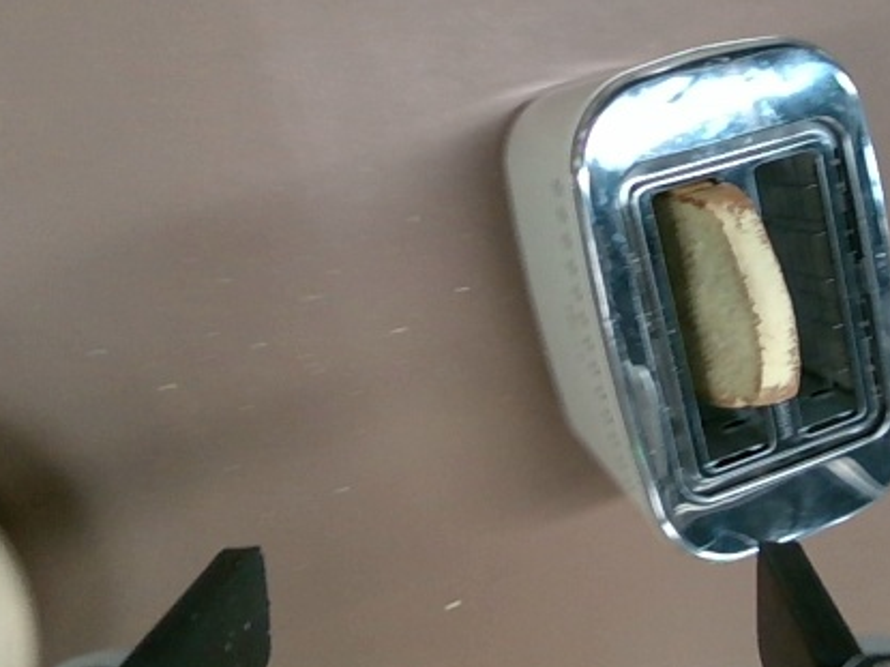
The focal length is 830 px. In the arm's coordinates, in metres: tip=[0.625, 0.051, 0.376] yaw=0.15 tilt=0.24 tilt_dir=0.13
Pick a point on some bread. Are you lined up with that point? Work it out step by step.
Bread: pixel (732, 297)
Spot straight below the gripper: (406, 283)
Error right in the picture ≈ 0.133 m
Error up in the picture ≈ 0.015 m
Picture right, in the arm's axes = (cos(yaw), sin(yaw)) = (cos(0.15), sin(0.15)) = (0.989, 0.149)
Picture up, in the arm's axes = (-sin(yaw), cos(yaw)) = (-0.149, 0.989)
Move = error right × picture right + error up × picture up = 0.133 × (0.989, 0.149) + 0.015 × (-0.149, 0.989) = (0.129, 0.035) m
Target = tip + move = (0.625, 0.051) + (0.129, 0.035) = (0.754, 0.086) m
Distance to move = √(0.129² + 0.035²) = 0.134 m
Lined up (within 0.02 m)? 0.134 ≥ 0.02, so no
